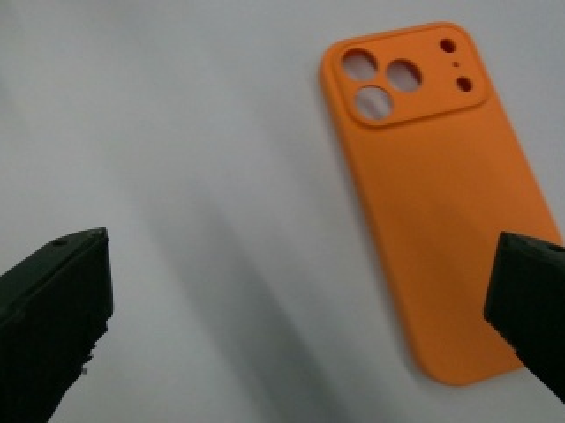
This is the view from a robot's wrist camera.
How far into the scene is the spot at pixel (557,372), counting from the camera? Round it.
About 8 cm
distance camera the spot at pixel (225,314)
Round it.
About 15 cm
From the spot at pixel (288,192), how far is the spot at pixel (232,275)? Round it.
About 4 cm
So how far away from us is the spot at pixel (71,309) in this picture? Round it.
About 7 cm
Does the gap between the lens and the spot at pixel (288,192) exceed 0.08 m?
Yes
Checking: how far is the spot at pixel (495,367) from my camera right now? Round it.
About 15 cm
